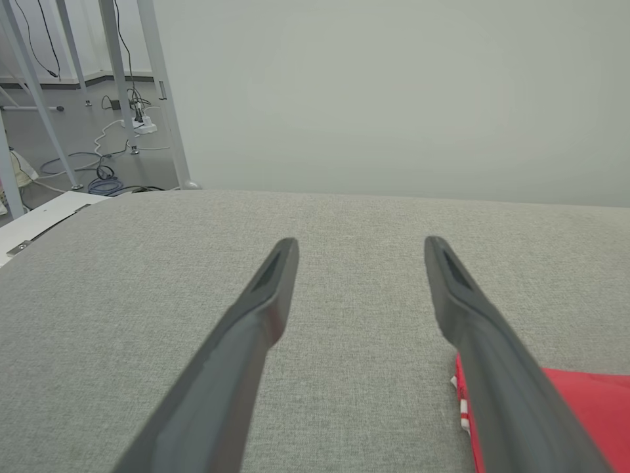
The estimated depth of the garment at (625, 421) from the camera is 16.4 cm.
In the real scene, the point at (373, 158) and the garment at (625, 421) are separated by 57.1 cm, point to point.
The point at (598, 209) has a depth from the camera of 44.1 cm.
Relative to the camera, the point at (0, 359) sits at a depth of 25.4 cm.
